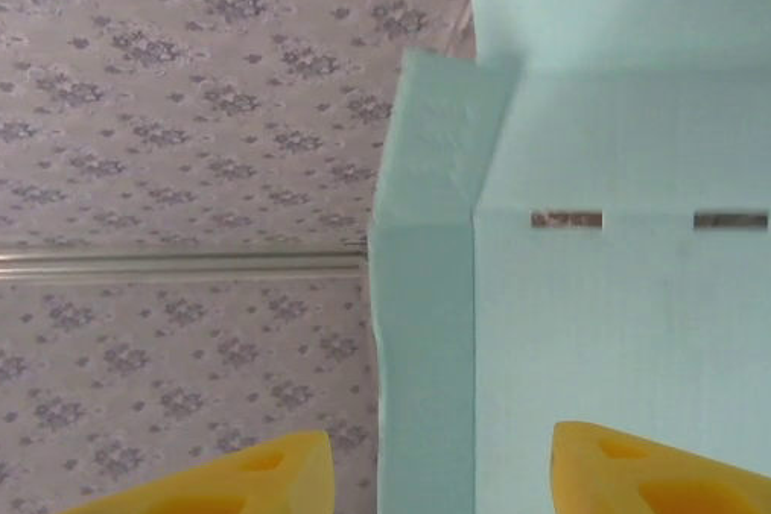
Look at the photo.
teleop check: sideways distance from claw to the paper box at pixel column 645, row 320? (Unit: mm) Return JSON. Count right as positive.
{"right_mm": 59}
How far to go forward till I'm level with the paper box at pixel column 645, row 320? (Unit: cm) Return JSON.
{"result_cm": 7.2}
